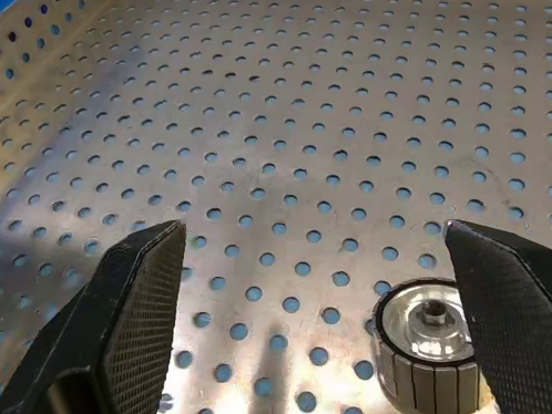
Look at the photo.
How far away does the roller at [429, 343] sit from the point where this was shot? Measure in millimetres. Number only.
139
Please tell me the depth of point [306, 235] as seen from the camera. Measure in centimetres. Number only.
18.7
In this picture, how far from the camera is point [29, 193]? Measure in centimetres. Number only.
21.7
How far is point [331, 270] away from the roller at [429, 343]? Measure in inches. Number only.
1.9
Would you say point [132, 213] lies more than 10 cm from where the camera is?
Yes.
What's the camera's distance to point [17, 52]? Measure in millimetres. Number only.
259
